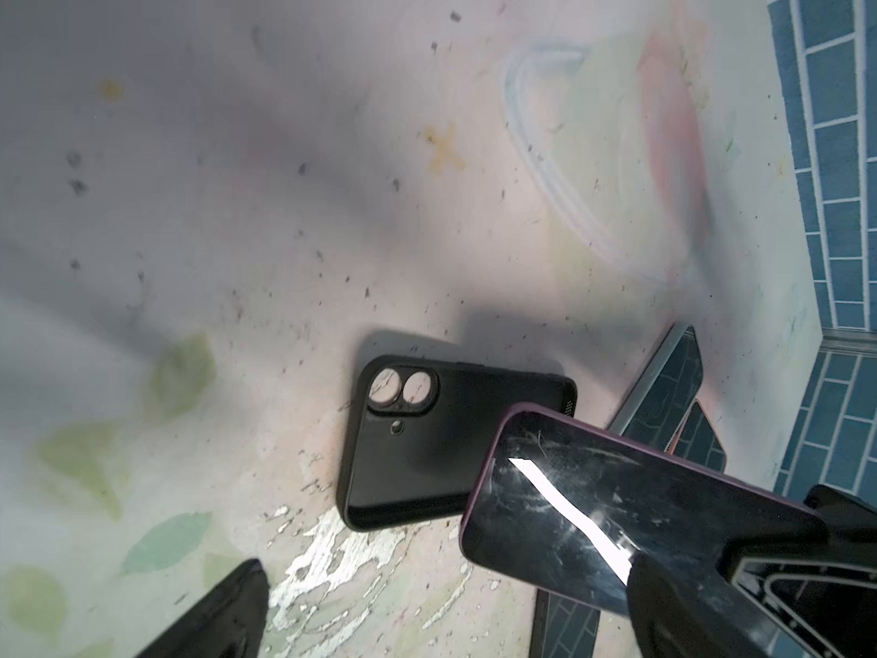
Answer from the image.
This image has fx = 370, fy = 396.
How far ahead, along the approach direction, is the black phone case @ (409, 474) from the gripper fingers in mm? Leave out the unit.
75
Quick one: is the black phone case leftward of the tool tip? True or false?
True
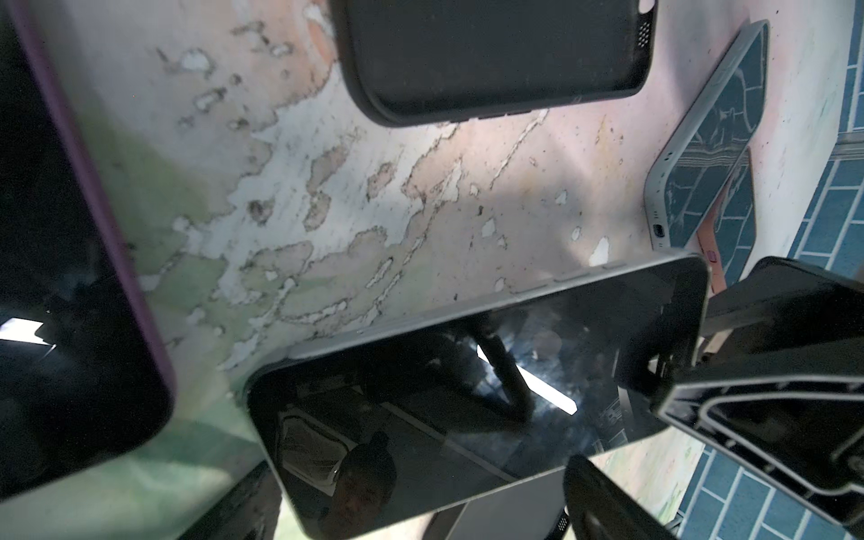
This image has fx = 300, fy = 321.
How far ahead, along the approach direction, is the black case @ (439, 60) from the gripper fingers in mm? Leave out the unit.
48
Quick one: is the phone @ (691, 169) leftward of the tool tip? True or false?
False
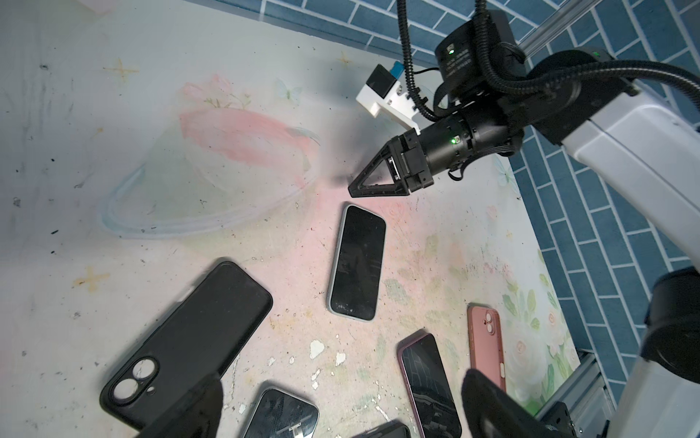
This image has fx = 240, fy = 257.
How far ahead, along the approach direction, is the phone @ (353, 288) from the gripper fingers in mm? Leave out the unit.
209
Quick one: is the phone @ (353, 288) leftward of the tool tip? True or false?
False
